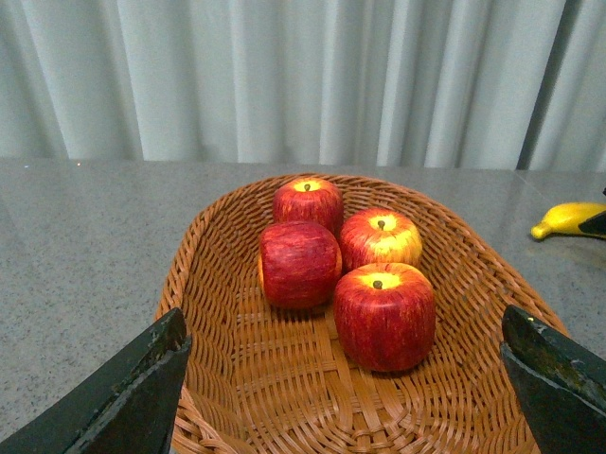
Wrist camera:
Question: Which horizontal and vertical shift centers the end effector on the basket at (218, 313), in millimetres? Number only. Positive means right and down.
Answer: [-72, 123]

Question: In the direction the gripper is pointing, how far off is the basket at (218, 313), in millimetres? Number only.
Answer: 136

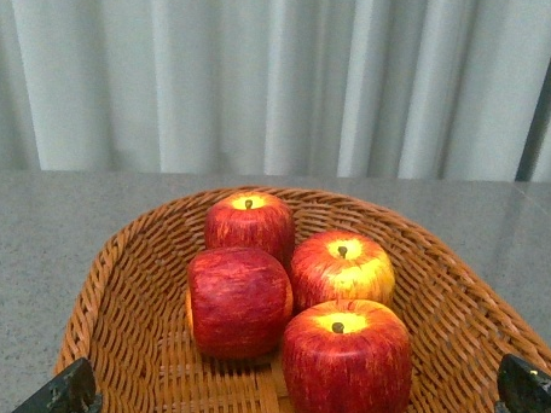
Question: In the direction the gripper is pointing, how far off is the apple basket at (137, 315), in millimetres? Number only.
Answer: 179

